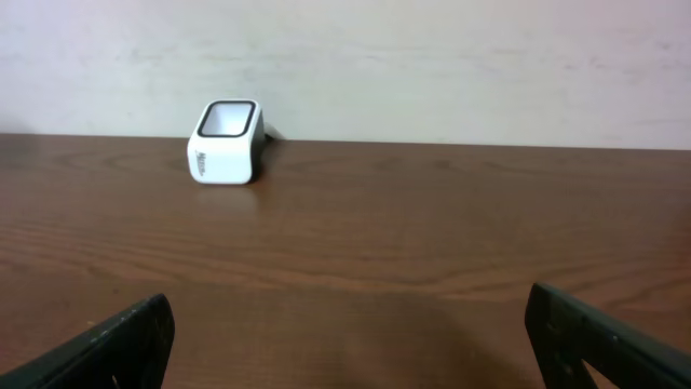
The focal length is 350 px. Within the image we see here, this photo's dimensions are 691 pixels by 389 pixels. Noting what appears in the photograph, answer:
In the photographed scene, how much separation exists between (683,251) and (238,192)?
1.684ft

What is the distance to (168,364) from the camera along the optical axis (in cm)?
26.2

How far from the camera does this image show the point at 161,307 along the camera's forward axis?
3.52 inches

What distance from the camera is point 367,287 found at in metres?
0.325

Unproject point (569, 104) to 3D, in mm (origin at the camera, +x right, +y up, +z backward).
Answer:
(357, 139, -545)

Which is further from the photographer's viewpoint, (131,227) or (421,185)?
(421,185)

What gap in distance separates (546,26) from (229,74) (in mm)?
488

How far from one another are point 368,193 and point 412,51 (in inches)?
9.34

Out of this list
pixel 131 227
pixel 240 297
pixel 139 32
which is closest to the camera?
pixel 240 297

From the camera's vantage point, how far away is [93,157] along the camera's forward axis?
22.79 inches

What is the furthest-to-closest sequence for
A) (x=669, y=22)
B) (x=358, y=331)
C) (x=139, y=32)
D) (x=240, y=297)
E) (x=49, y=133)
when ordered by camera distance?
1. (x=49, y=133)
2. (x=139, y=32)
3. (x=669, y=22)
4. (x=240, y=297)
5. (x=358, y=331)

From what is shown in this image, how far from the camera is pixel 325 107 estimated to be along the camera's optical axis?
1.937 ft

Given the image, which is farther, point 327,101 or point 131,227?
point 327,101

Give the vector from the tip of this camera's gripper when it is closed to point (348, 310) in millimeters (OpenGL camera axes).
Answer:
(5, -67, -209)

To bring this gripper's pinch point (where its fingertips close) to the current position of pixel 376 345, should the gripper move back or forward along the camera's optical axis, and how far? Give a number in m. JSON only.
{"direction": "forward", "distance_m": 0.179}

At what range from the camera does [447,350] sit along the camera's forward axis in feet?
0.881

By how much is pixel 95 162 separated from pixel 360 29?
0.471 metres

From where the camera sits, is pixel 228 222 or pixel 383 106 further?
pixel 383 106

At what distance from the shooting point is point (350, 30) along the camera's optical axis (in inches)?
20.75

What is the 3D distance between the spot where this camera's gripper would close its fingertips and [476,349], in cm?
22.0

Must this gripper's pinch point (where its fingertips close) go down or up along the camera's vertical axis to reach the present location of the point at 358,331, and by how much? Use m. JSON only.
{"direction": "down", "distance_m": 0.078}

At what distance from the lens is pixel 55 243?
38.8 centimetres

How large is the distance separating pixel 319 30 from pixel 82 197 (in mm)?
410

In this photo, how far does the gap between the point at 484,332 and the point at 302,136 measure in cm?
44.2

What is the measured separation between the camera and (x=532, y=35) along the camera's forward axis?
0.502 metres

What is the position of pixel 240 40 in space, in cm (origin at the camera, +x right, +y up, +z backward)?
(-16.1, 24.1, -55.1)

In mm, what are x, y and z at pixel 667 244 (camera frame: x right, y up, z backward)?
(347, -55, -370)
